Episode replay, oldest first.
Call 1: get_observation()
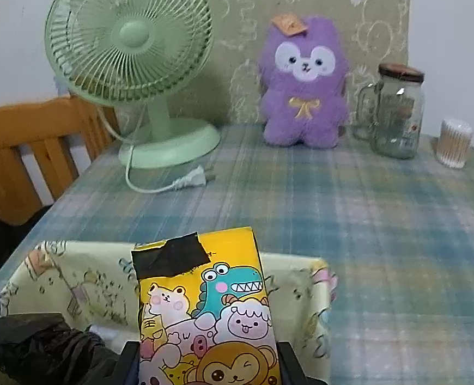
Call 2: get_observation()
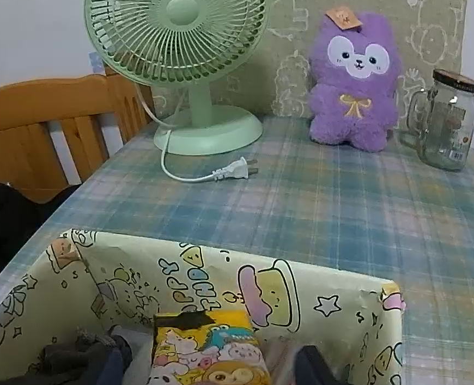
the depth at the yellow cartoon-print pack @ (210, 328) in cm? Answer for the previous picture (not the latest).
The yellow cartoon-print pack @ (210, 328) sits about 10.3 centimeters away.

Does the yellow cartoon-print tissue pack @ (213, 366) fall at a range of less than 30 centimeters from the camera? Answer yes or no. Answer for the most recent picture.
Yes.

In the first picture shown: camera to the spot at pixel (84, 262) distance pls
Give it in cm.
Around 20.4 centimeters.

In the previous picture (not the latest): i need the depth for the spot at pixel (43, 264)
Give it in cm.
I'd estimate 20.2 centimeters.

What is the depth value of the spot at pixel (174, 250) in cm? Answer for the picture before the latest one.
Close to 12.9 centimeters.

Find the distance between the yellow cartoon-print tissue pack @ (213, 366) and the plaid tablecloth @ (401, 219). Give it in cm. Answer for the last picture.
The distance is about 29.5 centimeters.

